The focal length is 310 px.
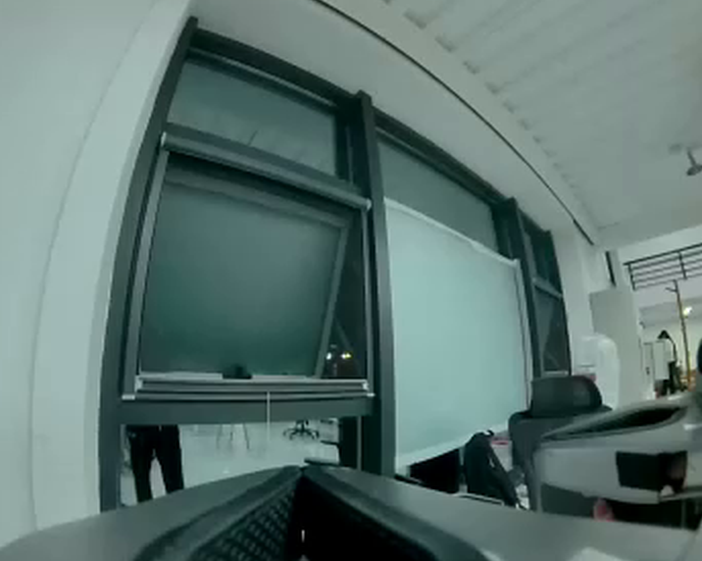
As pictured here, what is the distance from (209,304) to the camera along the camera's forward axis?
990 millimetres

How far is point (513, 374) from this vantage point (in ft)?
6.980

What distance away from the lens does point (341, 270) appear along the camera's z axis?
4.497 ft

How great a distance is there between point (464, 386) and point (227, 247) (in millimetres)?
1447

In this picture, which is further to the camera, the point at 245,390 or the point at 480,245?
the point at 480,245

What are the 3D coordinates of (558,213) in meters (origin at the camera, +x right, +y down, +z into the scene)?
(2.005, -0.688, 2.768)

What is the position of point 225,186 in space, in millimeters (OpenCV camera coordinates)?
(-457, -360, 1078)

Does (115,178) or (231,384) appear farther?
(231,384)

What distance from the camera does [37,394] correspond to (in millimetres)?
334

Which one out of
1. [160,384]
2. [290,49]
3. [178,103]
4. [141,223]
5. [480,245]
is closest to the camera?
[160,384]

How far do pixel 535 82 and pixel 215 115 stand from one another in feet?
6.193

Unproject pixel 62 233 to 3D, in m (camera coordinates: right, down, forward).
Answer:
(-0.521, -0.105, 0.425)

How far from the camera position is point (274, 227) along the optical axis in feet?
3.965

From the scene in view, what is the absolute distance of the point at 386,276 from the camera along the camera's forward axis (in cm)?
129.6

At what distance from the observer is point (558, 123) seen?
1965 millimetres

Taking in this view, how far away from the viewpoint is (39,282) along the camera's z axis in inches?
15.26

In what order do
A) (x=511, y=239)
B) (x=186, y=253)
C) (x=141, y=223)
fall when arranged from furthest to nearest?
(x=511, y=239) > (x=186, y=253) > (x=141, y=223)

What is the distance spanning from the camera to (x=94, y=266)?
449 mm

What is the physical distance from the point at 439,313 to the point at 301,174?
0.997 m

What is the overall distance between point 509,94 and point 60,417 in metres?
2.537

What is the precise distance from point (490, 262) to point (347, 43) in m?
1.647

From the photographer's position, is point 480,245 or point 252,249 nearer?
point 252,249

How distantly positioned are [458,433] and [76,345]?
1.742 meters
